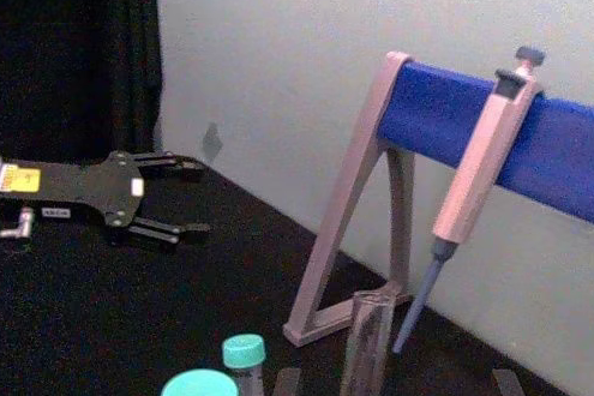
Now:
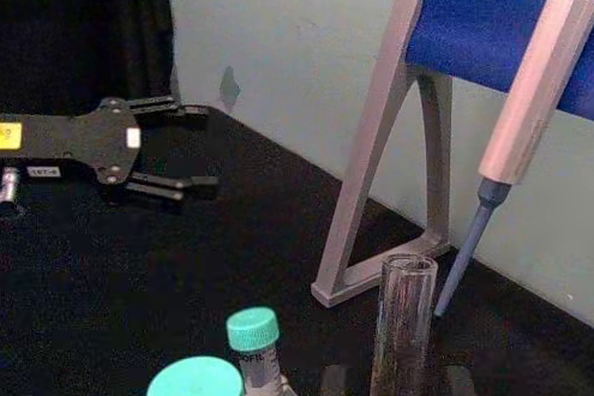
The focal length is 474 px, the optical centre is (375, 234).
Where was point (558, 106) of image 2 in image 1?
[496, 182]
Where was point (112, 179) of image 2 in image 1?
[117, 222]
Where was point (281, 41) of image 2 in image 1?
[265, 105]
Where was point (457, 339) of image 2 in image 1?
[413, 377]
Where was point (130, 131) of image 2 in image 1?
[134, 181]
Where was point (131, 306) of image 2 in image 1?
[115, 339]
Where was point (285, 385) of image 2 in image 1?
out of view
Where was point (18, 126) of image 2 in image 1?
[37, 172]
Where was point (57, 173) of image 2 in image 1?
[67, 214]
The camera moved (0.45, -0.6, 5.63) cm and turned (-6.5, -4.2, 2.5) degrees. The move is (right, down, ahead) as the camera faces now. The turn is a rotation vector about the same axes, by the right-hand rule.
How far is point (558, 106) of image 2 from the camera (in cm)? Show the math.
In image 1: (496, 182)
Lens distortion: small
With the camera's turn undone = (496, 182) rotated by (6.5, 4.2, -2.5) degrees = (533, 119)
Disparity in x = 533 - 558 = -25 px
Pixels from centre = 533 - 375 = 158 px
Depth = (focal length · move right - pixels from centre · move ahead) / disparity = (474 · 0.45 - 158 · 5.63) / (-25) = (213.3 - 889.54) / (-25) = -676.24 / (-25) = 27.0 cm
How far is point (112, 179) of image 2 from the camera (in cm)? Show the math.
In image 1: (117, 222)
Lens distortion: small
With the camera's turn undone = (117, 222) rotated by (6.5, 4.2, -2.5) degrees = (157, 179)
Disparity in x = 157 - 112 = 45 px
Pixels from centre = 157 - 375 = -218 px
Depth = (focal length · move right - pixels from centre · move ahead) / disparity = (474 · 0.45 - (-218) · 5.63) / 45 = (213.3 - (-1227.34)) / 45 = 1440.64 / 45 = 32.0 cm
